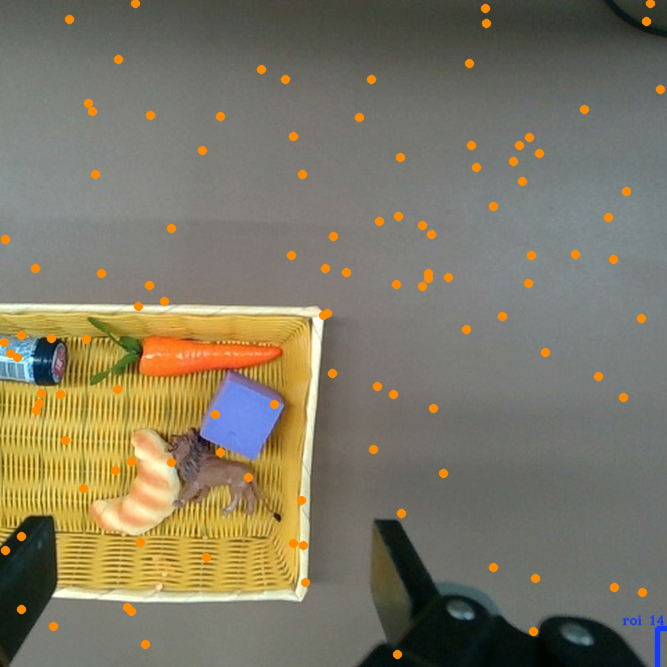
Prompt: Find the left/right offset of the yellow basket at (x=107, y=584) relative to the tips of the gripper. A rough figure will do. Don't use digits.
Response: One hundred thirty-four millimetres left.

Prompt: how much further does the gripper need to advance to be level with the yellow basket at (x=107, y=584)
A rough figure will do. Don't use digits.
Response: Three hundred fifty-one millimetres.

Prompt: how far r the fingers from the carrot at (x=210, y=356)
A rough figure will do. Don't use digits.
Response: Three hundred seventy-nine millimetres.

